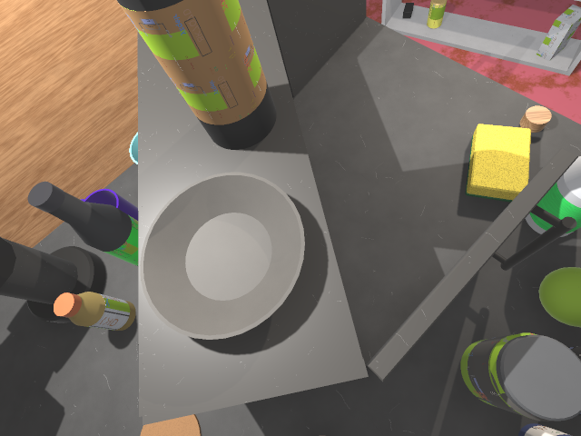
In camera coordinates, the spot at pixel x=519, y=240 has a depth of 466 mm.
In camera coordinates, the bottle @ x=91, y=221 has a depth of 412 mm.
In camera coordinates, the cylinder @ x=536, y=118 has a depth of 508 mm.
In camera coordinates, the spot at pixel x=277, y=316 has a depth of 268 mm.
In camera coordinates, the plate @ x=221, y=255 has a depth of 294 mm.
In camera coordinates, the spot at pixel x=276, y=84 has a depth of 365 mm.
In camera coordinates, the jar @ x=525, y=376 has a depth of 295 mm.
